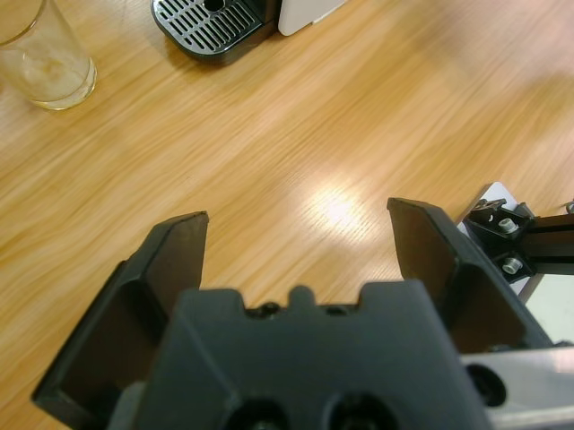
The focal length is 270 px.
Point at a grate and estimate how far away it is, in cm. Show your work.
Pixel: (206, 31)
Endpoints: (164, 26), (256, 26)
Span in the image = 256 - 164 = 92 px
Real span ≈ 8.1 cm
Depth = focal length · real span / span in the image = 270 · 8.1 / 92 = 23.8 cm
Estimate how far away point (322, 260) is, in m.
0.265
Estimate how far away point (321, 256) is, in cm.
26.5
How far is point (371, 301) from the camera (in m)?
0.056
